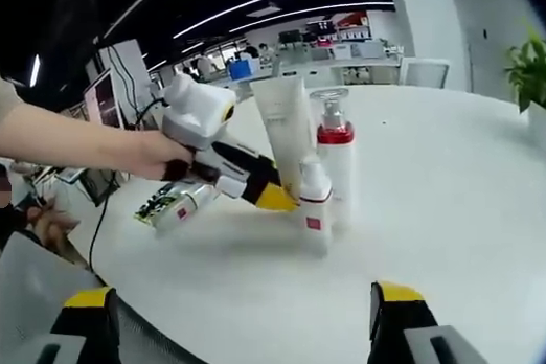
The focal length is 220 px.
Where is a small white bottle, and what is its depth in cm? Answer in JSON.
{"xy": [316, 185], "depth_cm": 19.2}
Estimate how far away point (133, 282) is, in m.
0.283
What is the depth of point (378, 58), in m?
2.121
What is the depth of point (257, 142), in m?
0.580
